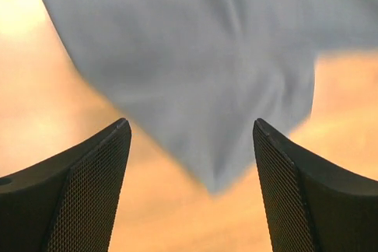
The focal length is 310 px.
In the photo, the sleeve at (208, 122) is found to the right of the gripper.
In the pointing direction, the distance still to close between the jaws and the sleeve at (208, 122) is 2.2in.
